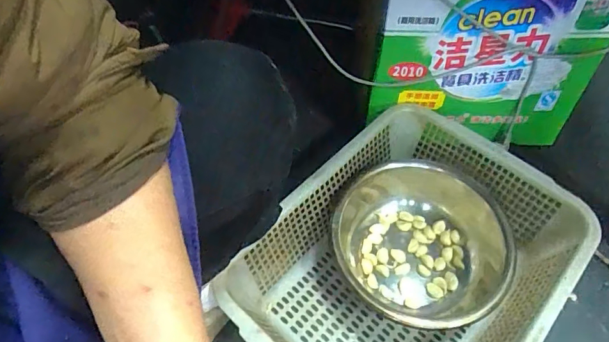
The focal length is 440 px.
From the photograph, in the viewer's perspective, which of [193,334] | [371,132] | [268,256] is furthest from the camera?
[371,132]

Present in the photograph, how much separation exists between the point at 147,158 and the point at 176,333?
0.361ft

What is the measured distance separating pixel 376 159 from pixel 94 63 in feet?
1.831

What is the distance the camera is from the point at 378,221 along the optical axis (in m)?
0.775

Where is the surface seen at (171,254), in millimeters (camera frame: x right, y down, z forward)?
(-86, 54, 287)

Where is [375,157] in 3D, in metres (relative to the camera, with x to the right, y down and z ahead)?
(0.125, -0.023, 0.764)

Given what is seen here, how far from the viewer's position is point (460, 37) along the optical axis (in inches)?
27.01

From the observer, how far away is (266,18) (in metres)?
1.112

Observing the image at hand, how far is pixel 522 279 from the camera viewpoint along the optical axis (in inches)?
27.26

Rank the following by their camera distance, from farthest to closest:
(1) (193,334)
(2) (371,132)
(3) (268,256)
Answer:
1. (2) (371,132)
2. (3) (268,256)
3. (1) (193,334)

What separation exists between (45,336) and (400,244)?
1.829 ft

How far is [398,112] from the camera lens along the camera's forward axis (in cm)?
77.8

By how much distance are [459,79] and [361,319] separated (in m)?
0.431

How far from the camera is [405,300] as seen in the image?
707 mm

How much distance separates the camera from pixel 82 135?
268 millimetres

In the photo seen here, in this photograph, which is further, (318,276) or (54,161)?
(318,276)

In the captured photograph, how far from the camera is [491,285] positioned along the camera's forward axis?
0.737 metres

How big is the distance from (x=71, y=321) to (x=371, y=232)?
50.5 cm

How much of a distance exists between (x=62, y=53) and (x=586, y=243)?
0.676 meters

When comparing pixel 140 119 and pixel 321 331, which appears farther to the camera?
pixel 321 331

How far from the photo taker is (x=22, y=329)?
33.9 cm

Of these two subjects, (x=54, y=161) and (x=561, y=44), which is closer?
(x=54, y=161)

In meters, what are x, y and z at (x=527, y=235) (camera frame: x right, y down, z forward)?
(0.370, 0.107, 0.721)
